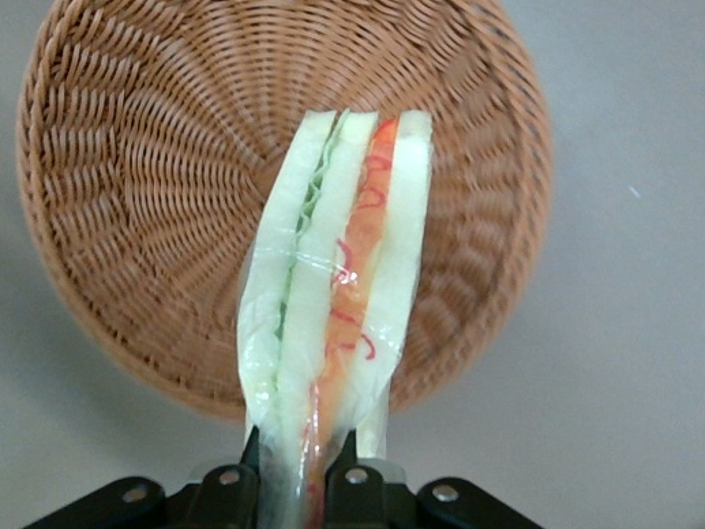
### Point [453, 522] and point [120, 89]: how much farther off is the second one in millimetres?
Around 215 mm, I think.

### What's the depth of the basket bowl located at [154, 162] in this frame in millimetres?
Somewhere near 328 mm.

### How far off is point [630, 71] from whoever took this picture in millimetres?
302 mm.

